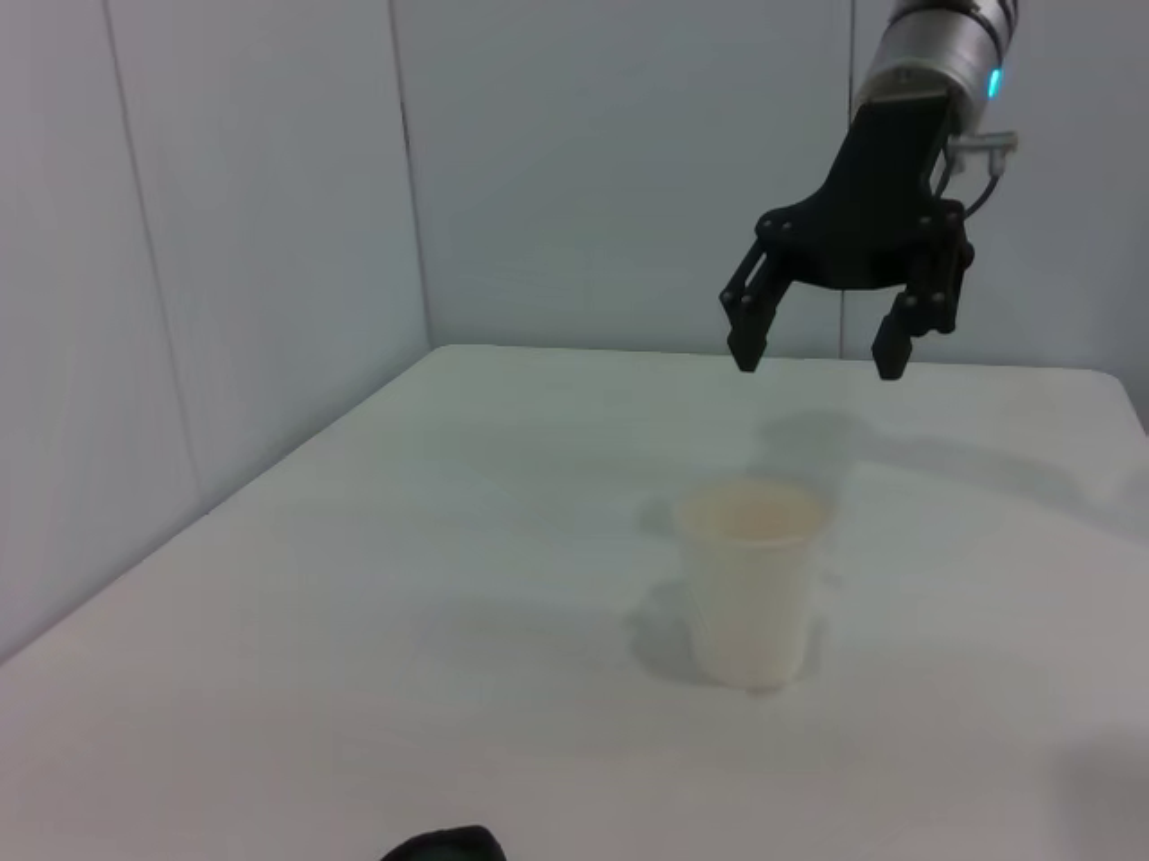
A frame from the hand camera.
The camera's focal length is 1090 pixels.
the cup at (754, 582) span across	6.1 cm.
the cup at (754, 582) tip-to-tip length	9.7 cm.
lens-to-cup at (754, 582) distance	47.6 cm.
